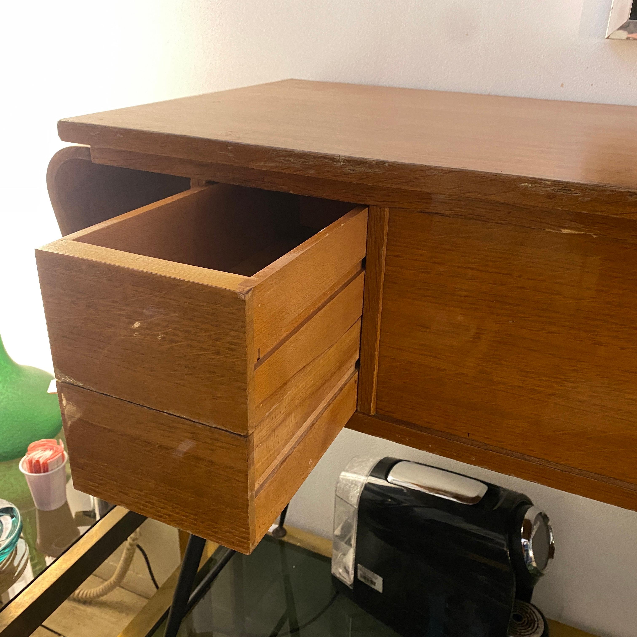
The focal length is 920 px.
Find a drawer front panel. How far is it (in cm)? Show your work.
Position in the image: (148, 337)
Opposite edges: (41, 286), (245, 385)
Size in the image = √((245 - 41)² + (385 - 286)²) = 227 px
Physical size ≈ 20.7 cm
Depth = focal length × physical size / size in the image = 920 × 20.7 / 227 = 83.9 cm
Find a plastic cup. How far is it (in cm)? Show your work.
Position in the image: (47, 486)
Opposite edges: (25, 456), (57, 508)
Size in the image = √((57 - 25)² + (508 - 456)²) = 61 px
Physical size ≈ 9.3 cm
Depth = focal length × physical size / size in the image = 920 × 9.3 / 61 = 140.3 cm
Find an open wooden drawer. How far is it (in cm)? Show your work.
Position in the image: (207, 352)
Opposite edges: (146, 513), (268, 192)
Size in the image = √((268 - 146)² + (513 - 192)²) = 343 px
Physical size ≈ 32.5 cm
Depth = focal length × physical size / size in the image = 920 × 32.5 / 343 = 87.2 cm
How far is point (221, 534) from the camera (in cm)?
87.3
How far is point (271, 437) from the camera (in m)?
0.863
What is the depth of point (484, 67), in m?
1.239
